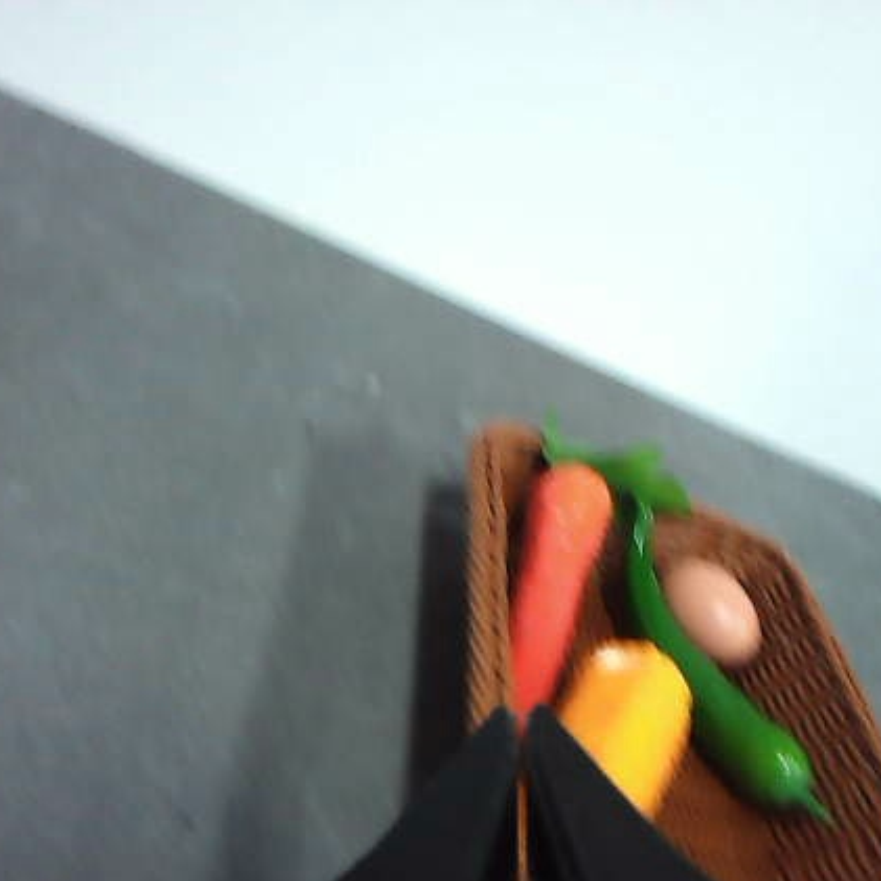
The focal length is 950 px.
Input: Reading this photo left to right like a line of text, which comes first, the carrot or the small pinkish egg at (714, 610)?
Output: the carrot
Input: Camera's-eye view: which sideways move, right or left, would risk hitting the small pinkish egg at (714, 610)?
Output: right
